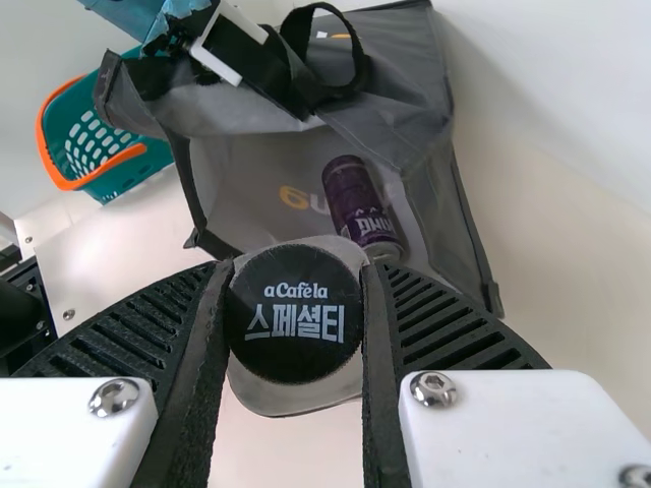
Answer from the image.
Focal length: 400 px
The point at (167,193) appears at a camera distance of 57.0 centimetres.
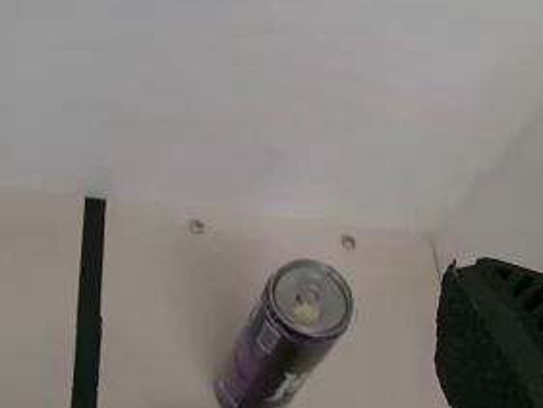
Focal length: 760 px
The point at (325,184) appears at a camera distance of 66.3 centimetres.
